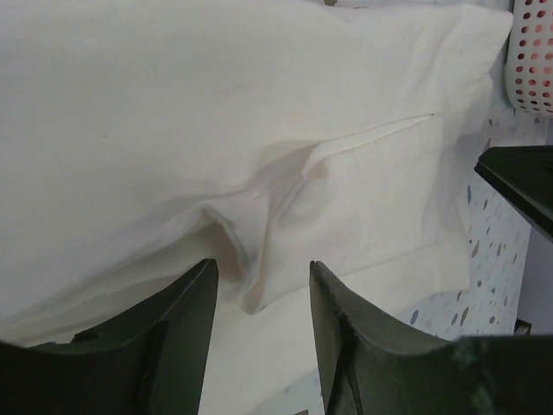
What's the distance from my viewpoint to point <409, 147>?

27.2cm.

From where this photo was taken, how far away is point <450, 205>?

33.3cm.

Please report the distance between the lens and point <183, 11>.

15.0cm.

how far apart point <100, 32> and point <282, 68>

8.9cm.

How far from the camera would you say point <542, 14> is?

29.3cm.

How far is point <282, 68> from me, looking through this camera?

18.6cm.

